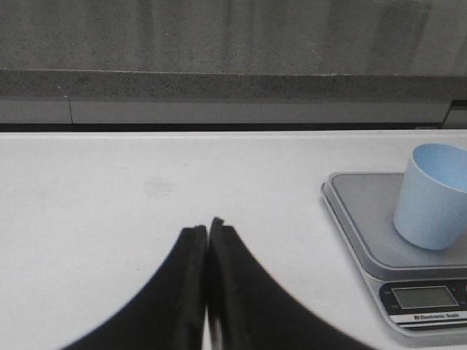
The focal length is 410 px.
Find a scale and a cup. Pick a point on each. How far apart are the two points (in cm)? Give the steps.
Scale: pixel (418, 285), depth ≈ 37.9 cm
Cup: pixel (433, 207), depth ≈ 36.0 cm
Offset in the image plane ≈ 7.4 cm
Depth offset = 37.9 - 36.0 = 1.9 cm
Straight-line distance = √(offset in the image plane² + depth offset²) = √(7.4² + 1.9²) = 7.6 cm
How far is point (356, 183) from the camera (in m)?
0.468
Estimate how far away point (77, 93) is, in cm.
52.8
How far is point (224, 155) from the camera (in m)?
0.551
